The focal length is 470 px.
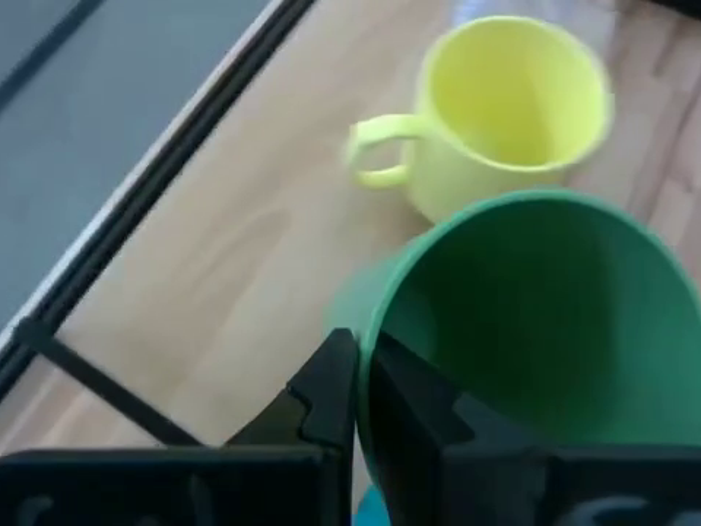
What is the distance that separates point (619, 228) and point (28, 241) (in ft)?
4.415

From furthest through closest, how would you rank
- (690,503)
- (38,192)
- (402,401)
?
(38,192), (402,401), (690,503)

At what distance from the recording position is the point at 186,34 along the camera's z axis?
1.426 meters

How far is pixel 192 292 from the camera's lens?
325 mm

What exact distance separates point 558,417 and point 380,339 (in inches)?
3.12

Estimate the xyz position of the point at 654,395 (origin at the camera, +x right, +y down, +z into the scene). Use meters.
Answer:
(0.079, 0.035, 0.128)

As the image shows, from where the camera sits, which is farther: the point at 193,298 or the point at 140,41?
the point at 140,41

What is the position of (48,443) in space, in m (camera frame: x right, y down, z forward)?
(-0.241, 0.144, 0.357)

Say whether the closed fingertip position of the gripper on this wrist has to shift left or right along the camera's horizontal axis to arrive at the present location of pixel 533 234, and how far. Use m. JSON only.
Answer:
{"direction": "right", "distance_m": 0.050}

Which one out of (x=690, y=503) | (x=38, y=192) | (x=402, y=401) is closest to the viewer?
(x=690, y=503)

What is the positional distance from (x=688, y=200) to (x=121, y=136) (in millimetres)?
1272

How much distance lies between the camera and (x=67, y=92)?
131.5 cm

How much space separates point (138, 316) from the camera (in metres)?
0.319

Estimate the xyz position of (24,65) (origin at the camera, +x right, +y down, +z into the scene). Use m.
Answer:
(-0.980, -0.595, 1.344)

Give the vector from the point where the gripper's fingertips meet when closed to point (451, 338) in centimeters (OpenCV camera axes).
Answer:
(3.4, 0.7, 6.4)

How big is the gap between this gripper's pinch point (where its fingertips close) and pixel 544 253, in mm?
67

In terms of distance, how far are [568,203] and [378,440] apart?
76mm

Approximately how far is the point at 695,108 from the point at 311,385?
66.3 cm

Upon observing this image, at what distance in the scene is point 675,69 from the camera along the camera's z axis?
58.8cm

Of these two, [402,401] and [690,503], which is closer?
[690,503]

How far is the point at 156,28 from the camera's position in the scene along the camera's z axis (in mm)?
1429

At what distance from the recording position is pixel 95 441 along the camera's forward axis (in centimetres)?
36.3

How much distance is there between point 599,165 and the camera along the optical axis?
529mm

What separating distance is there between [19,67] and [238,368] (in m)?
1.524

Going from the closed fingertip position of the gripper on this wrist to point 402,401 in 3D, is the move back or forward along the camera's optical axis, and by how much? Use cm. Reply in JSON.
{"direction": "back", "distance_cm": 3.7}

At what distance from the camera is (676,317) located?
12.5 cm

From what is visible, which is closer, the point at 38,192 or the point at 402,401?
the point at 402,401
